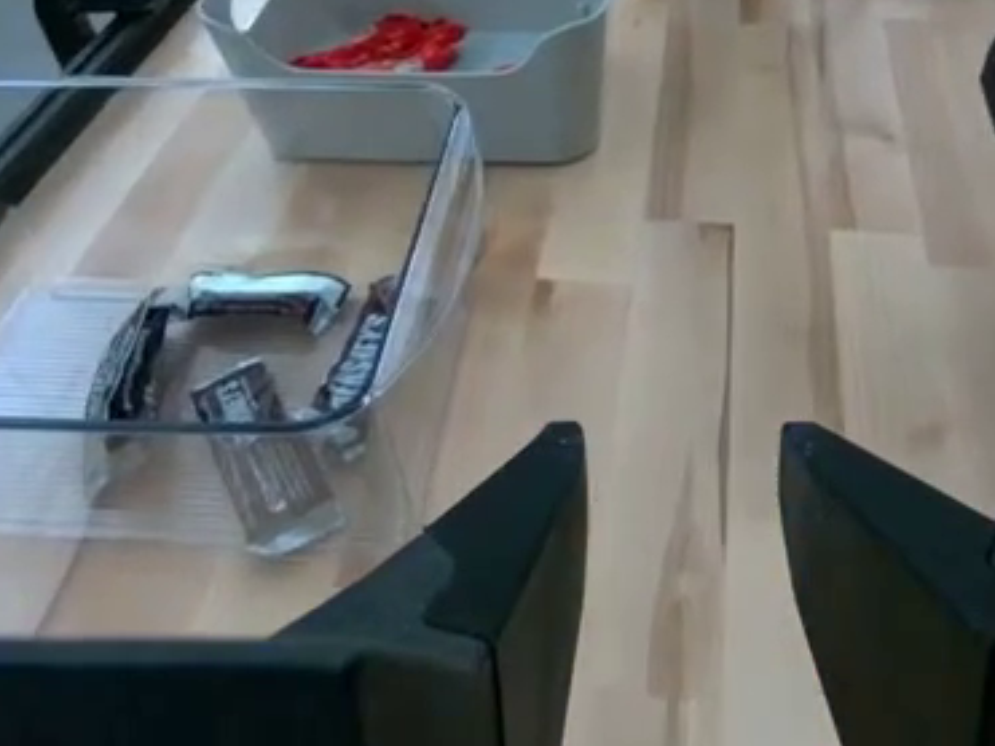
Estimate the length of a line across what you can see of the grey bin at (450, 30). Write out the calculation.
Actual span ≈ 18.3 cm
Edge pixels: (207, 30), (604, 30)
Span in pixels = 604 − 207 = 397 px
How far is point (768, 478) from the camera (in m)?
0.32
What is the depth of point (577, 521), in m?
0.09
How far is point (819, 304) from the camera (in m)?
0.37
